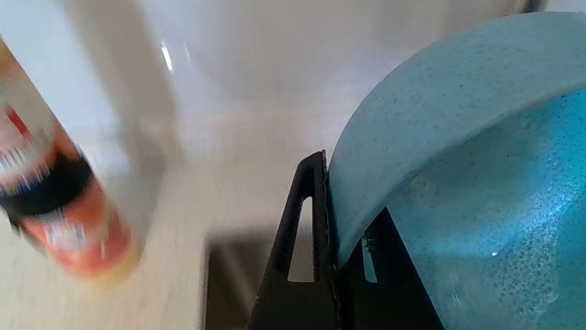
Based on this photo, what's the distance between the point at (268, 214) and the point at (574, 274)?
1) 251 mm
2) 95 mm
3) 155 mm
1) 251 mm

Need the farther of the point at (349, 178) and the point at (208, 6) from the camera.
1) the point at (349, 178)
2) the point at (208, 6)
2) the point at (208, 6)

Compare the point at (18, 320) with the point at (574, 274): which one is closer to the camera?
1) the point at (574, 274)
2) the point at (18, 320)
1) the point at (574, 274)

Pick the farther one: the point at (193, 308) or the point at (436, 17).
1) the point at (436, 17)
2) the point at (193, 308)
1) the point at (436, 17)

How far apart, point to point, are the point at (193, 308) and the point at (349, 178)?
1) 45 mm
2) 135 mm
3) 78 mm
4) 235 mm
4) 235 mm

Can you tell how far the point at (268, 214) is from the camera?
1) 764 mm
2) 356 mm
2) 356 mm

